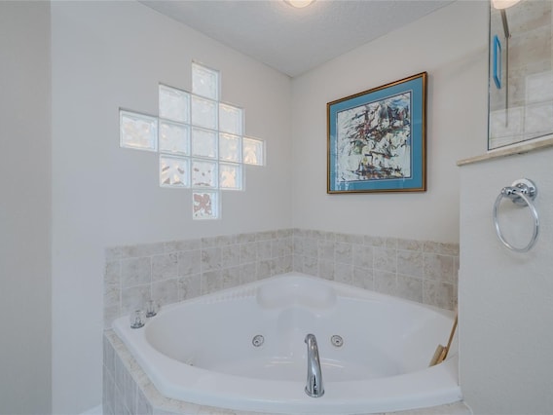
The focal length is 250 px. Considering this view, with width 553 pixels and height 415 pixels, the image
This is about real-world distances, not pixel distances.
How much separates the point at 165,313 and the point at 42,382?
0.59m

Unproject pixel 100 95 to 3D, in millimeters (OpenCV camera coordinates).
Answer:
(-970, -615, 1371)

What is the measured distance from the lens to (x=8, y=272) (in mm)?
1138

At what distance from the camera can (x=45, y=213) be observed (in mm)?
1225

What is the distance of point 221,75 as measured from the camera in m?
1.87

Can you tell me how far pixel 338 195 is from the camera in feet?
6.75

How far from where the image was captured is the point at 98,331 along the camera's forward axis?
136 cm

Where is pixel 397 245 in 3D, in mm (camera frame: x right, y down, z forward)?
(852, 271, 1725)

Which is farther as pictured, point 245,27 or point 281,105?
point 281,105

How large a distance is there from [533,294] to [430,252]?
99cm

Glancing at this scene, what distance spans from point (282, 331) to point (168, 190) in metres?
1.33

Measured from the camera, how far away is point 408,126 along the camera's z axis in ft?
5.41

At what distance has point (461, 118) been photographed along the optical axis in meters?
1.47

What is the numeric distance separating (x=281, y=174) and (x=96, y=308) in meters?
1.65

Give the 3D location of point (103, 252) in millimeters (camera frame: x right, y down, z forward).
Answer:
(-965, 253, 1386)

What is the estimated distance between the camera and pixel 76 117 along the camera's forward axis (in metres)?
1.30

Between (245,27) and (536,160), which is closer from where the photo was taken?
(536,160)

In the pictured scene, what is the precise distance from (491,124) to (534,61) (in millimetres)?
314

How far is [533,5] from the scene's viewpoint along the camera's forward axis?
1156 mm

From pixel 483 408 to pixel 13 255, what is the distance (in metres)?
1.95

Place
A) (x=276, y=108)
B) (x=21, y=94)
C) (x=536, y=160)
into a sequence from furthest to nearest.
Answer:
(x=276, y=108) > (x=21, y=94) > (x=536, y=160)

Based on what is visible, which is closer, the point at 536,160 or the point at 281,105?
the point at 536,160

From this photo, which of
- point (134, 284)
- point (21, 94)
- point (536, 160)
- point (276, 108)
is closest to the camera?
point (536, 160)
